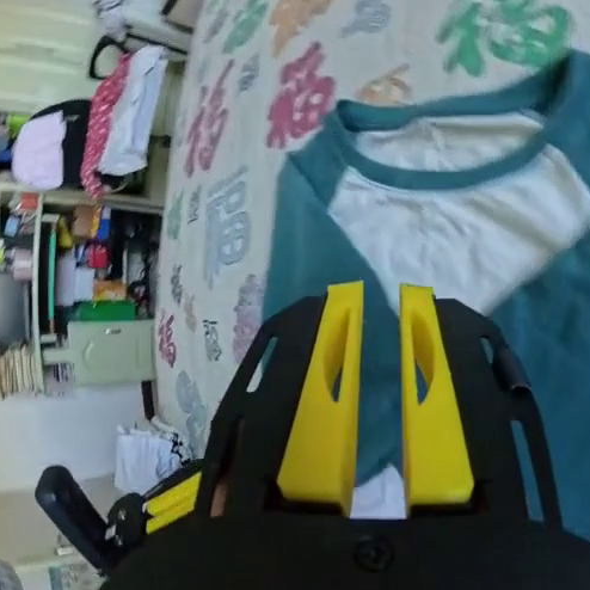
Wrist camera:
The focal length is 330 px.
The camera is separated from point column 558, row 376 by 13.8cm.
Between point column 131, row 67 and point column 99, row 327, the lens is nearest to point column 131, row 67.
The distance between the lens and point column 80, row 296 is 209.4cm.
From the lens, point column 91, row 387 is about 225.5cm away.
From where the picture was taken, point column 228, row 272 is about 45.6cm away.
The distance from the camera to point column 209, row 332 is 50.9cm.
